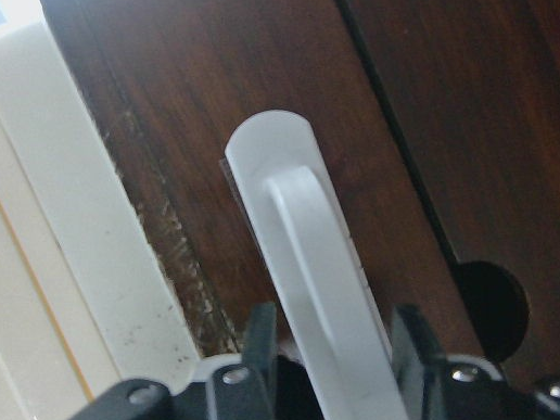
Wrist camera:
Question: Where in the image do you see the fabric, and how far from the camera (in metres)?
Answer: I don't see any fabric in this image.

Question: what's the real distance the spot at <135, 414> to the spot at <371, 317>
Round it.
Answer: 0.07 metres.

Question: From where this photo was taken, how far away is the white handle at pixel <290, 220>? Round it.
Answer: 0.15 metres.

